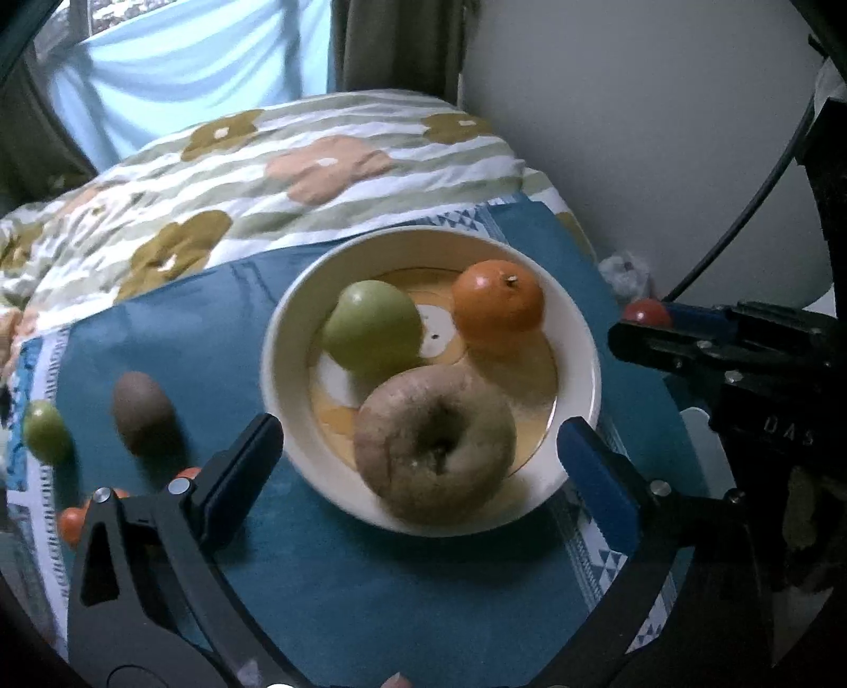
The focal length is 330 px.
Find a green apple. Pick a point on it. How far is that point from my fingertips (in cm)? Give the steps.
Where the fingertips would meet: pixel (420, 408), depth: about 13.1 cm
Green apple: pixel (374, 331), depth: about 16.2 cm
Ahead = object depth - fingertip depth = 16.2 - 13.1 = 3.1 cm
Right of the fingertips: about -2.3 cm
Down from the fingertips: about -3.1 cm
Total distance = sqrt(ahead^2 + right^2 + down^2) = sqrt(3.1^2 + (-2.3)^2 + (-3.1)^2) = 5.0 cm
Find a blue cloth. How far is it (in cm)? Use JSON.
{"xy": [371, 582], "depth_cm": 13.1}
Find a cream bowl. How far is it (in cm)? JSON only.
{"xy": [585, 339], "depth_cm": 18.9}
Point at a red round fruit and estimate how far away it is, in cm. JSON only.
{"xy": [647, 313], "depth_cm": 12.4}
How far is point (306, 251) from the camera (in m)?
0.256
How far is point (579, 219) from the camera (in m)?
0.810
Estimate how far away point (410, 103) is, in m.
0.887
